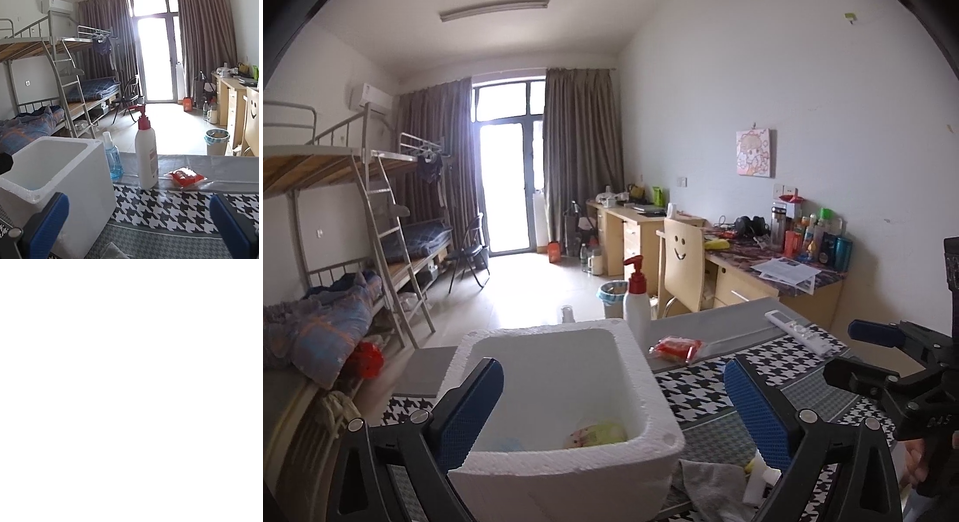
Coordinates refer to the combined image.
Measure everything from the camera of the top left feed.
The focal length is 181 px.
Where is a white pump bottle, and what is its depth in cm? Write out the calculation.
Location: (146, 149)
Opposite edges: (134, 144), (156, 142)
Apparent size = √((156 − 134)² + (144 − 142)²) = 22 px
Actual size ≈ 4.8 cm
Depth = focal length × actual size / apparent size = 181 × 4.8 / 22 = 39.5 cm
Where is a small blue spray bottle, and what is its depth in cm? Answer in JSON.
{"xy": [113, 158], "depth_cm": 46.2}
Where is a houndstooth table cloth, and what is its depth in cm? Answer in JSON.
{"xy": [168, 208], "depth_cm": 36.3}
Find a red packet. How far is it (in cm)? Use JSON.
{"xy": [185, 174], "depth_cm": 42.2}
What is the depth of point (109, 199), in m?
0.349
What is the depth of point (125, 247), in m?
0.287
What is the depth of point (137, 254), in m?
0.271
